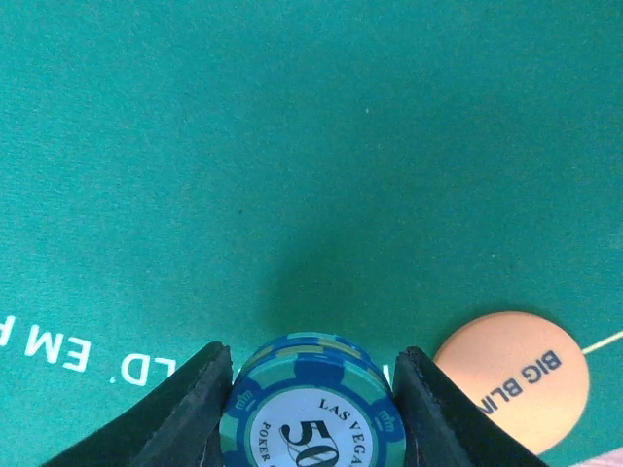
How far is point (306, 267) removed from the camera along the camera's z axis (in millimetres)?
115

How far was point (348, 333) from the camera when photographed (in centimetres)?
11.8

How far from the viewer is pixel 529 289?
0.116 meters

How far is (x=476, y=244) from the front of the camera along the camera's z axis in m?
0.114

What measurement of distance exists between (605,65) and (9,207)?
0.579ft

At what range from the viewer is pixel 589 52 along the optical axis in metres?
0.105

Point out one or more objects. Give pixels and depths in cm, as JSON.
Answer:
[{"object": "blue striped round poker chip", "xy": [311, 413], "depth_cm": 7.8}, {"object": "orange round button disc", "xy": [513, 379], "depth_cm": 11.7}, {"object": "round green cloth mat", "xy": [292, 146], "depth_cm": 10.9}]

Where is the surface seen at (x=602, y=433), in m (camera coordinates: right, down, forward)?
(0.095, 0.066, 0.124)

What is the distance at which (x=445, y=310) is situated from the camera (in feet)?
0.385

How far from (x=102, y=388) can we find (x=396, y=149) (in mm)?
118

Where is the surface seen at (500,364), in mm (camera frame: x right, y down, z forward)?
(58, 40, 116)

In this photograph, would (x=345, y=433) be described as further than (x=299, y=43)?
No

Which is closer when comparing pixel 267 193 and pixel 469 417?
pixel 469 417

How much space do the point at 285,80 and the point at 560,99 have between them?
78mm

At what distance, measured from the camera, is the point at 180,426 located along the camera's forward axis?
0.062 metres

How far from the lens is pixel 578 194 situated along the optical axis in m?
0.112

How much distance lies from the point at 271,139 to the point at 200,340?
0.065 meters

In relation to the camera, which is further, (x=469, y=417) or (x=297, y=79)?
(x=297, y=79)
